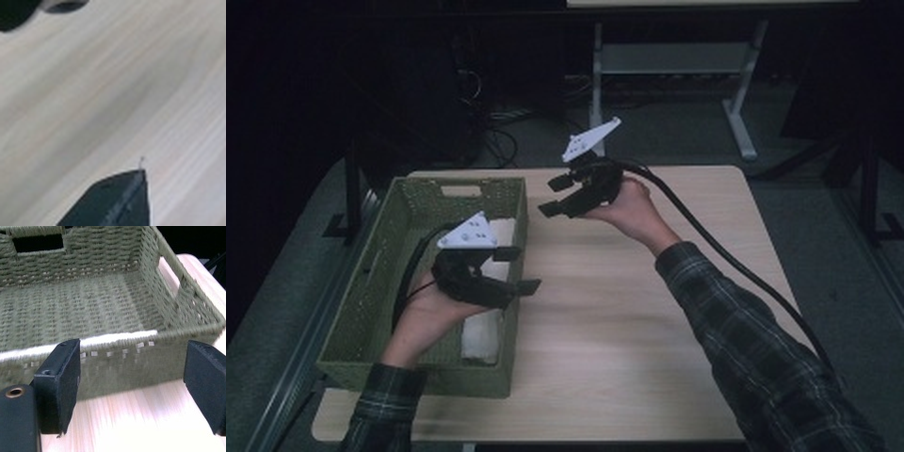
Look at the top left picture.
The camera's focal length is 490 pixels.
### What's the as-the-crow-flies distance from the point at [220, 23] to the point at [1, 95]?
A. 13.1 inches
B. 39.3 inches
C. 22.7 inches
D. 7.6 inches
D. 7.6 inches

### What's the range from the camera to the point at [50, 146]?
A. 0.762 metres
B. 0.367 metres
B. 0.367 metres

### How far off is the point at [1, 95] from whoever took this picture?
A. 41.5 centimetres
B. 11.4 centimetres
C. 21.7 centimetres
A. 41.5 centimetres

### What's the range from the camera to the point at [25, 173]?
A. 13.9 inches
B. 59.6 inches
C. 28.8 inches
A. 13.9 inches

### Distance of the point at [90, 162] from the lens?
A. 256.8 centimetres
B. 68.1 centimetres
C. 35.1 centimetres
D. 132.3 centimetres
C. 35.1 centimetres

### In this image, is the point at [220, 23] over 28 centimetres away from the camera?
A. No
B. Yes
B. Yes

